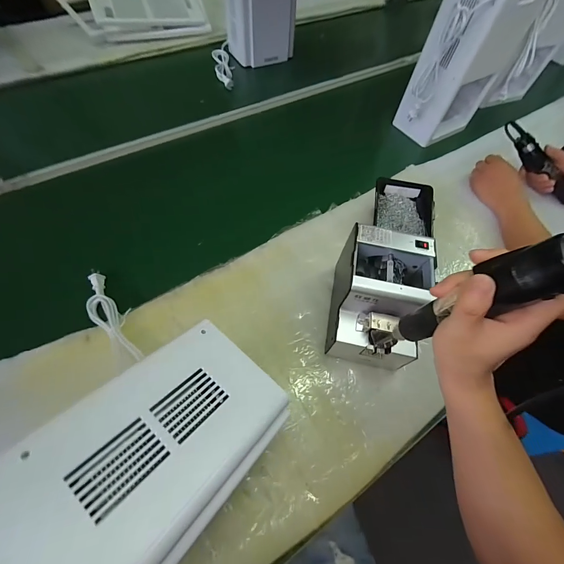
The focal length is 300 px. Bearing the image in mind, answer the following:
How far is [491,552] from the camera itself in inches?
11.63

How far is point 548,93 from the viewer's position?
1.280 meters

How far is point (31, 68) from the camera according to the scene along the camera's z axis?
2.794ft

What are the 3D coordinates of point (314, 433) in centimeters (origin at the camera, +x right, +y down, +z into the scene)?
(4.8, 22.7, 44.5)

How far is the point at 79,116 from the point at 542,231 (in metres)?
1.272

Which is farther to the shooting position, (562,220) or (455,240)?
(562,220)

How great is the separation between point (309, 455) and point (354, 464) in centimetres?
6.8

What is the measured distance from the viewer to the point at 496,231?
2.164 ft

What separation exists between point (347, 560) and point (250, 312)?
413 mm

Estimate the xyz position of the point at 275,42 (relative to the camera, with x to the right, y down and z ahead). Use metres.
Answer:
(-0.022, -0.769, 0.957)

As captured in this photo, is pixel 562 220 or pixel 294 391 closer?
pixel 294 391

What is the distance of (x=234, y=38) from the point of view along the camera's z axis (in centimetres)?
95.6

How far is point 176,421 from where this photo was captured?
25.4 cm

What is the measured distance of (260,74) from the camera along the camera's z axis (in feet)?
3.386

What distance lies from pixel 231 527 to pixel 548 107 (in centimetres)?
150.1

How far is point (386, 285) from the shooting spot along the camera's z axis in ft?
1.368

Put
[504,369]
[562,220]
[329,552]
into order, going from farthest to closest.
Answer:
[562,220], [504,369], [329,552]

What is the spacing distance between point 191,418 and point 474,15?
0.900m

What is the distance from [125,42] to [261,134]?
0.585m

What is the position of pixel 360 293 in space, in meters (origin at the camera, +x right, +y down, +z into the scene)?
(0.110, 0.016, 0.418)

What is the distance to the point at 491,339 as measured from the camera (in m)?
0.251

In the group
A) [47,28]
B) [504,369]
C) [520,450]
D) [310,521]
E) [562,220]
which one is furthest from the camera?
[47,28]

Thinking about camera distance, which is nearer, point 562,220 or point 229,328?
point 229,328
